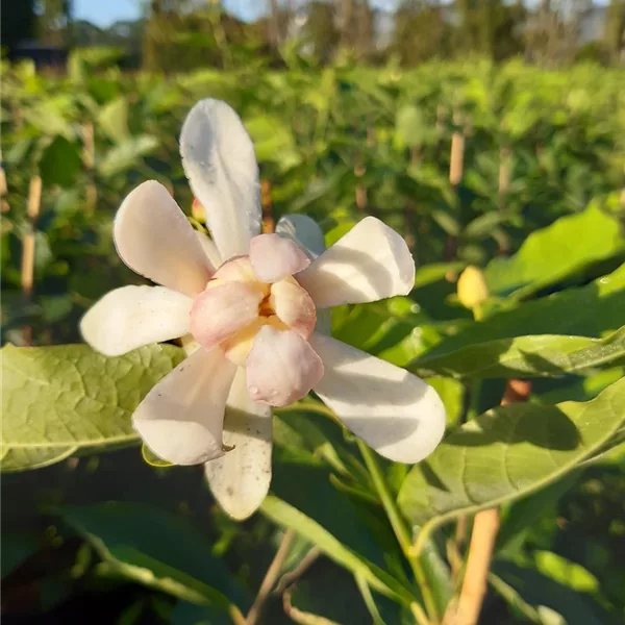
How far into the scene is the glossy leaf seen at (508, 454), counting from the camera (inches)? 8.7 in
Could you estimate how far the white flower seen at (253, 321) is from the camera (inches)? 7.9 in
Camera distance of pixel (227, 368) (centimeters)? 20.4 cm
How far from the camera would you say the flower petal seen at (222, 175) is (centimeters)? 21.7 cm
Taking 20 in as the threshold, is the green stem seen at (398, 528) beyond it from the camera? No
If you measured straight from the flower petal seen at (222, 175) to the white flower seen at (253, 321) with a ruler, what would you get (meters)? 0.034 m
